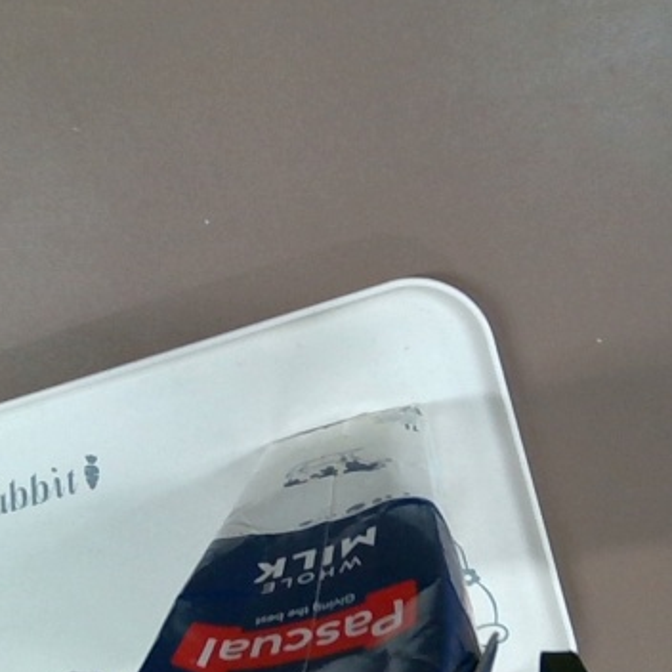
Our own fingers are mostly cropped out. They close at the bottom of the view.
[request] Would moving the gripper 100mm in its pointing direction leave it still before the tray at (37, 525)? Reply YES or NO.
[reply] YES
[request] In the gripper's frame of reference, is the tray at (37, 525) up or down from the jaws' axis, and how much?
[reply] down 21mm
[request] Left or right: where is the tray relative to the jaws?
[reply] left
